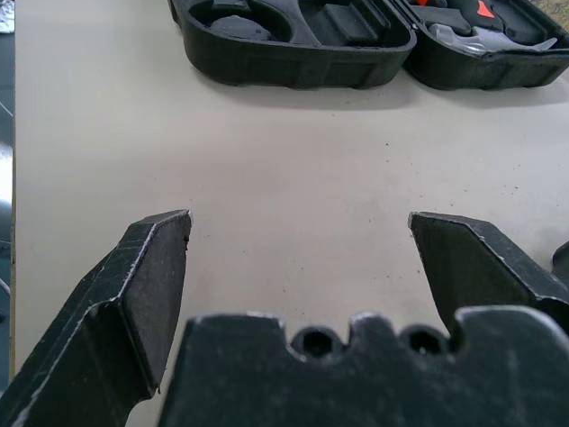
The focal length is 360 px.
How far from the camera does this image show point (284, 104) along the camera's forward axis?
198mm

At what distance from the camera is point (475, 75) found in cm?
24.3

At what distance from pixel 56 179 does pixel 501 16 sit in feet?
1.107

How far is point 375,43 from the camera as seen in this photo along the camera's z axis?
240 millimetres

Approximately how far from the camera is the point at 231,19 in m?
0.206

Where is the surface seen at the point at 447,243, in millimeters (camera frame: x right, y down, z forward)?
(39, 7, 86)

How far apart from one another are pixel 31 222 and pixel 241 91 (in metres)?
0.121

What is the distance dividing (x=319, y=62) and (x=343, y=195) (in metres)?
0.078

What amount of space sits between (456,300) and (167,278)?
0.065 metres

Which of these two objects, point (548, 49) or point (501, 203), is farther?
point (548, 49)

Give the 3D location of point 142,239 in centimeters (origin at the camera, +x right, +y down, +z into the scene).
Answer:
(-2.9, 0.5, 7.2)

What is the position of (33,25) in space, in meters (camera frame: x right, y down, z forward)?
(-0.143, -0.107, 0.197)

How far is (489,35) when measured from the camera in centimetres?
25.9

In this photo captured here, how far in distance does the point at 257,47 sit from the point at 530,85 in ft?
0.757

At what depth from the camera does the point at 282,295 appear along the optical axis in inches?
5.09

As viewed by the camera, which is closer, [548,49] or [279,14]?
[279,14]

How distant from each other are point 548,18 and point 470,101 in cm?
11.0

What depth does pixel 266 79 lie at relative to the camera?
197mm

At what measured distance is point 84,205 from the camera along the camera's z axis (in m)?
0.136

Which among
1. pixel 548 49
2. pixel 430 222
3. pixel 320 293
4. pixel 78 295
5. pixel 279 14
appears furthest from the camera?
pixel 548 49

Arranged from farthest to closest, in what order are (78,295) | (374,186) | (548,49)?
(548,49) > (374,186) > (78,295)

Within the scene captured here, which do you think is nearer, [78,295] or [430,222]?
[78,295]

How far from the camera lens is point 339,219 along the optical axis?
0.157 m
